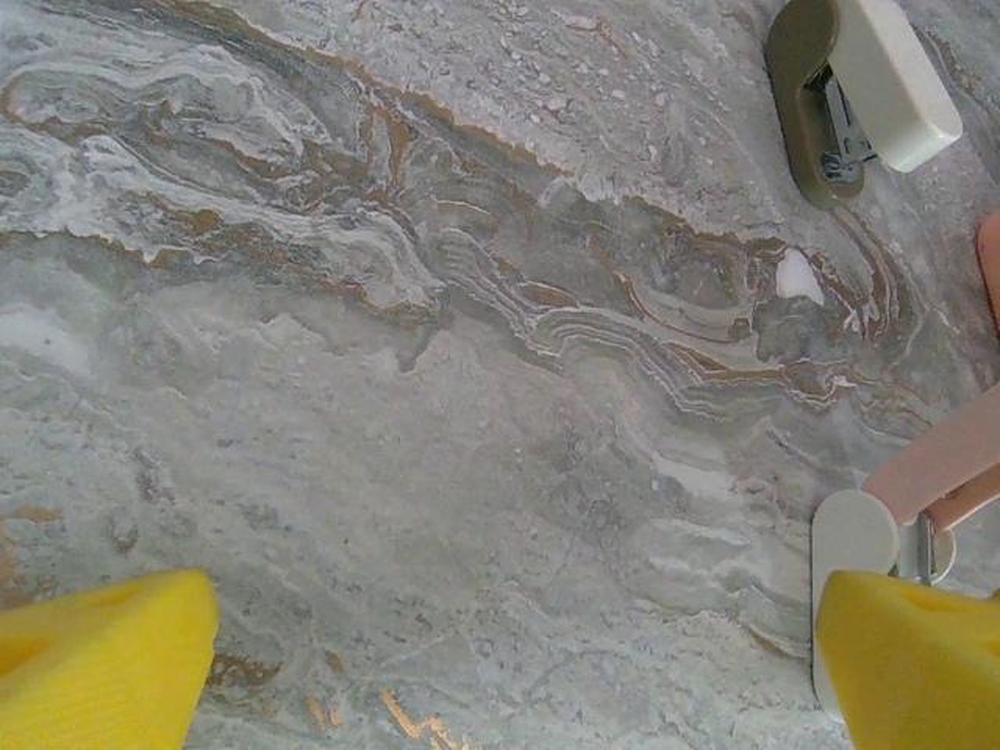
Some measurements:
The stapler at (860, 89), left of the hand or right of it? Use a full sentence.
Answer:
To grasp the stapler at (860, 89), the jaws have to slide right.
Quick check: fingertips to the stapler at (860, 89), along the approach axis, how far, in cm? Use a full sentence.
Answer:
Projected onto the approach axis, the distance from the fingertips to the stapler at (860, 89) comes to 13.5 cm.
